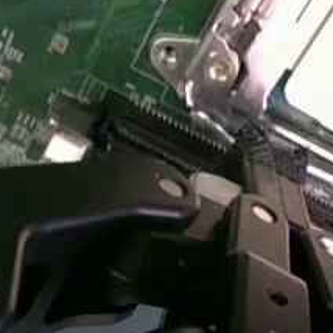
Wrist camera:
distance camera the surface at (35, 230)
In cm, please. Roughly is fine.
~9 cm
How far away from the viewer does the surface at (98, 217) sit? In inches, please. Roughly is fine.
~4 in
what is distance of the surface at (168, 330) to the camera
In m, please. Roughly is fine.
~0.09 m
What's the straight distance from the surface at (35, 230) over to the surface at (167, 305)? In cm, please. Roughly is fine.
~3 cm
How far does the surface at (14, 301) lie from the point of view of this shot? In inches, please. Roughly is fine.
~3 in
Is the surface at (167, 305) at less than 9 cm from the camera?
No
